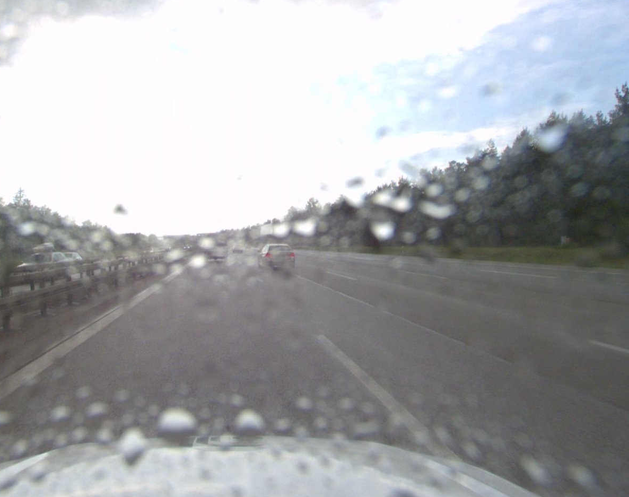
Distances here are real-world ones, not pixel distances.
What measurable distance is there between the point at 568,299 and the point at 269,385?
11.0 metres

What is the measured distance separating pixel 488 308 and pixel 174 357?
8.02m

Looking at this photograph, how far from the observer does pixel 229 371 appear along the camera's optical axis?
610 cm

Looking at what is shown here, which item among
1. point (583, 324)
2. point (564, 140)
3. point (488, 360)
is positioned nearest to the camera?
point (488, 360)

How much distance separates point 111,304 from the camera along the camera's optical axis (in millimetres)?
12792

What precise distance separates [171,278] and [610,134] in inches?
1838

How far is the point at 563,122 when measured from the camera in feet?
194

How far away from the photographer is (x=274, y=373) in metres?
6.13

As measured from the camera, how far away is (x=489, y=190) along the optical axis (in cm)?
6324

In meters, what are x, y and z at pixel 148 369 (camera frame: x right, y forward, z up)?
(-2.06, 5.99, -1.46)

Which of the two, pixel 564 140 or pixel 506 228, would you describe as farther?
pixel 506 228

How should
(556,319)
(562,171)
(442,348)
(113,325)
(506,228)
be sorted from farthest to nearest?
1. (506,228)
2. (562,171)
3. (556,319)
4. (113,325)
5. (442,348)

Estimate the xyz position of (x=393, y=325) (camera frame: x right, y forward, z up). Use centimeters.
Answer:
(127, 970, -136)

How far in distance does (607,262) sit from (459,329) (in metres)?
31.3

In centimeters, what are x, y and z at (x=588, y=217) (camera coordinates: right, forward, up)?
(2269, 5010, 265)

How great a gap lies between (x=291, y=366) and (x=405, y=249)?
54.0m

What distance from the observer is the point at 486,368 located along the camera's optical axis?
653 cm

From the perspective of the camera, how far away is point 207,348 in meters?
7.37

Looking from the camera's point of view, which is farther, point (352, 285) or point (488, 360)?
point (352, 285)

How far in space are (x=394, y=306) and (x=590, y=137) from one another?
160 feet

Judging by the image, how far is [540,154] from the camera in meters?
60.1

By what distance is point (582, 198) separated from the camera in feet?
167

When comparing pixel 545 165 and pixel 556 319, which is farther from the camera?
pixel 545 165
